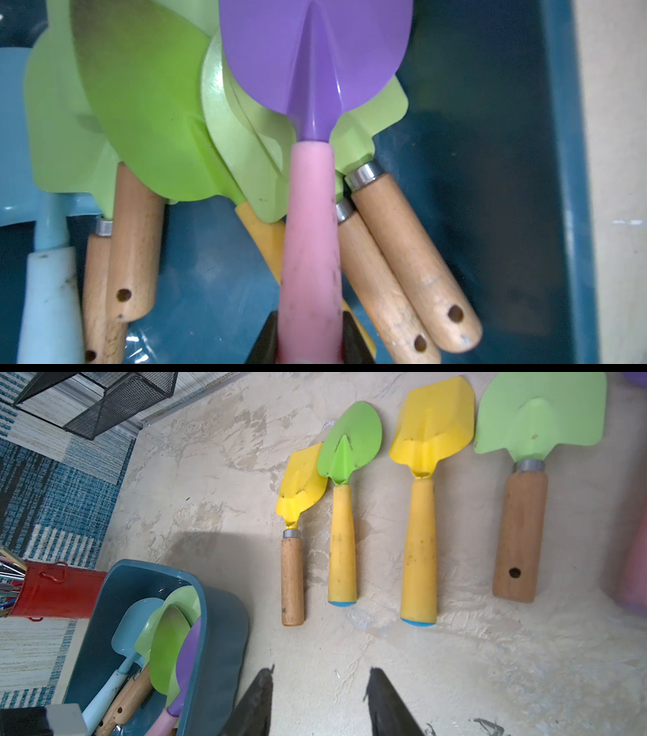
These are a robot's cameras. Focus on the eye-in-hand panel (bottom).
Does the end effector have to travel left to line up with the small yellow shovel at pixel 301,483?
yes
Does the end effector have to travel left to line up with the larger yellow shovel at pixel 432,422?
no
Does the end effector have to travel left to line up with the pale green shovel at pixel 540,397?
no
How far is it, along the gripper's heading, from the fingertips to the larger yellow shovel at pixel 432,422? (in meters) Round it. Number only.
0.16
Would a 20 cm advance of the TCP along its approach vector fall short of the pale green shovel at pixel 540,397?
no
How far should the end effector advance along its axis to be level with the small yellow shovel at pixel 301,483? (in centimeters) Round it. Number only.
20
